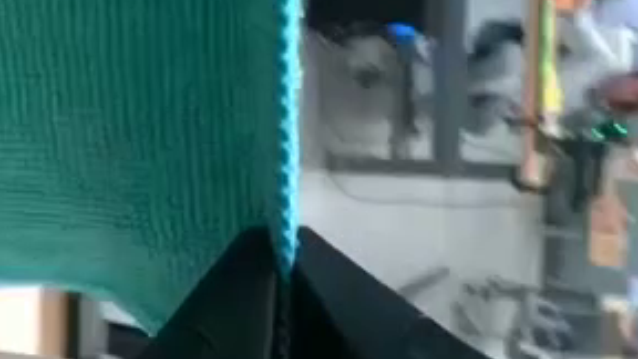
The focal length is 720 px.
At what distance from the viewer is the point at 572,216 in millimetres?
3957

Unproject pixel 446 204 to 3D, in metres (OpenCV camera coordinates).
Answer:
(0.644, 0.128, 3.932)

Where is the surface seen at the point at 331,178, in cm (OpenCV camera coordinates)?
(4.0, -0.8, 329.9)

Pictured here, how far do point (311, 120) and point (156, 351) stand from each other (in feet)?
10.011

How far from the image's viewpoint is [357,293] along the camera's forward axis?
83 mm

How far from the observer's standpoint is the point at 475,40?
11.309ft

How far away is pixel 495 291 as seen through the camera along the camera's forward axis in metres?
3.898

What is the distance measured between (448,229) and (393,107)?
80.1 cm

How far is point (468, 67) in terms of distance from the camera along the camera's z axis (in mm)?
3457

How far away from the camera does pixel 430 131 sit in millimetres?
3522

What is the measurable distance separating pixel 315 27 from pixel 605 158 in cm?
174.1

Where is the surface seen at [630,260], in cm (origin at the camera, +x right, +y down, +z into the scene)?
(153.8, 39.9, 392.1)

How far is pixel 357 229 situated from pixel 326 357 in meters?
3.472

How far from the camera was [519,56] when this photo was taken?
3410 mm

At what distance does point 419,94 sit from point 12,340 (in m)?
3.185

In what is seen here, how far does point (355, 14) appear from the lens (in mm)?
3049

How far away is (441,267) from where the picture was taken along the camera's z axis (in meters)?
3.947
